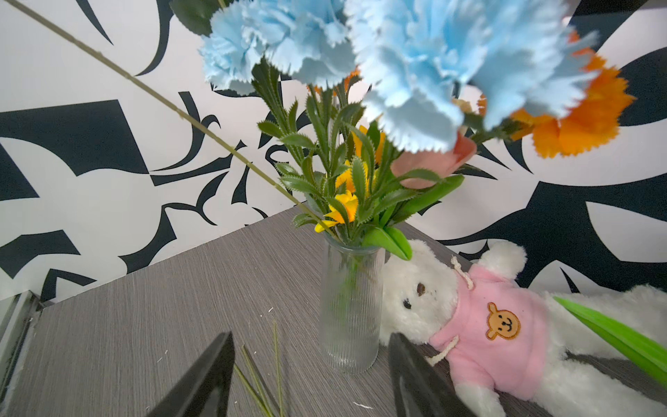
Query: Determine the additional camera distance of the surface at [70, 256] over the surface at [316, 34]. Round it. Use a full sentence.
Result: Relative to the surface at [316, 34], the surface at [70, 256] is further back by 15 inches.
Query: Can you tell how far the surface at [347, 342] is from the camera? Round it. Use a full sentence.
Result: As far as I can tell, the surface at [347, 342] is 11 inches from the camera.
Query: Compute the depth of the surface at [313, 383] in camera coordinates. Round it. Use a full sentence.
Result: Relative to the camera, the surface at [313, 383] sits at a depth of 12 inches.
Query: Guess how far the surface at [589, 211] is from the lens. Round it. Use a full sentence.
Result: Measured from the camera, the surface at [589, 211] is 13 inches away.
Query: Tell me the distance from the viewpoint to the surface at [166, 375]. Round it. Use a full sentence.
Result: The surface at [166, 375] appears at a camera distance of 12 inches.
